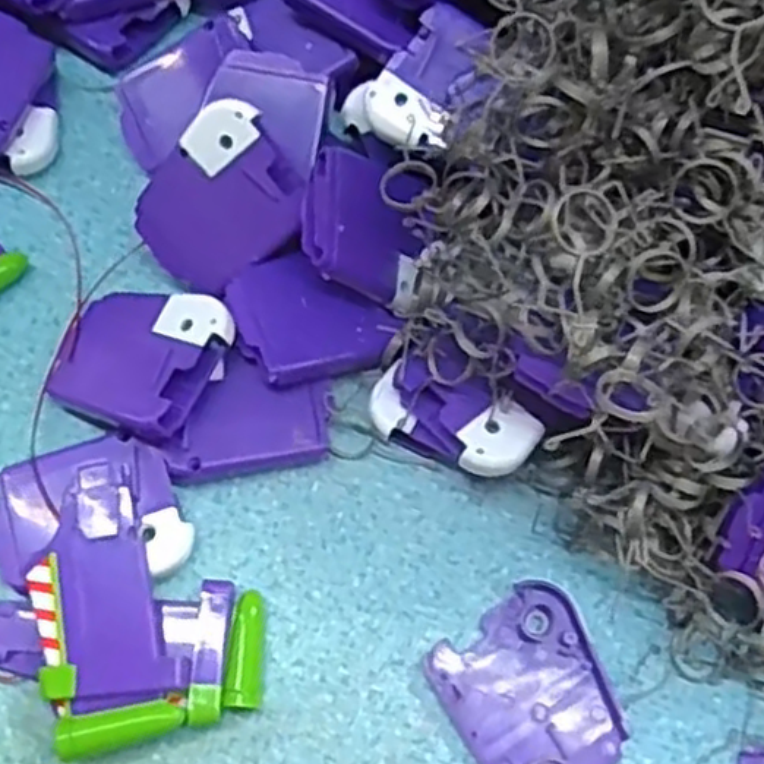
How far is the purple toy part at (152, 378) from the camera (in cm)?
33.7
